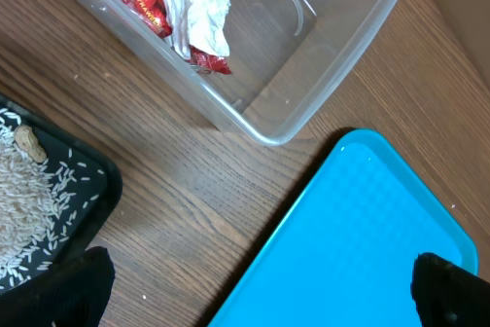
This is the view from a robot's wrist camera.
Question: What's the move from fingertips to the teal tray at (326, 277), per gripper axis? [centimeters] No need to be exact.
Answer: 7 centimetres to the right, 20 centimetres down, 17 centimetres forward.

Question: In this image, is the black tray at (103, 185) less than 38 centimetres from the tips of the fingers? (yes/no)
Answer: Yes.

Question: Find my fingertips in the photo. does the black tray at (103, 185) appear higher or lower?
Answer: Higher.

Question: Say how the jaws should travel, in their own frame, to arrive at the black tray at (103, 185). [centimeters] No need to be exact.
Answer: 12 centimetres to the left, 6 centimetres down, 13 centimetres forward.

